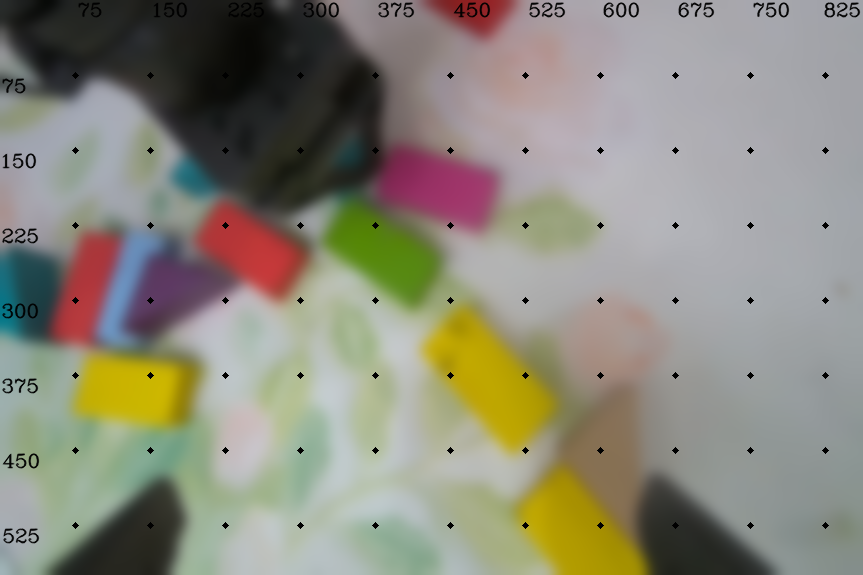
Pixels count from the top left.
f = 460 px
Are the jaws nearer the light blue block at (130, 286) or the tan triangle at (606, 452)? The tan triangle
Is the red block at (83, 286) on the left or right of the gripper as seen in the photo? Left
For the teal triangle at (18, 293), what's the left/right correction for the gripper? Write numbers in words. Twenty-two centimetres left
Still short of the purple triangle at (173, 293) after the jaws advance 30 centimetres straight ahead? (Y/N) N
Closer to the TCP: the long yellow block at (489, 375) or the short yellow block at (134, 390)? The long yellow block
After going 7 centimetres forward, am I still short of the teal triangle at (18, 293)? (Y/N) Y
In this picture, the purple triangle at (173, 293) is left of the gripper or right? Left
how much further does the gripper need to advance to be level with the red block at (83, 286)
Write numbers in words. Sixteen centimetres
